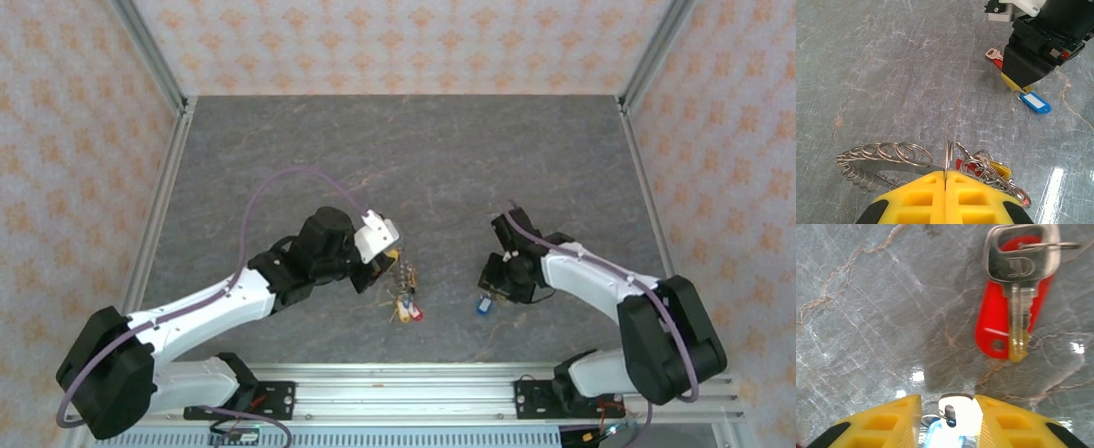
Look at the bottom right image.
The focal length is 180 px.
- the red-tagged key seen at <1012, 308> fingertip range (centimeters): 5.7
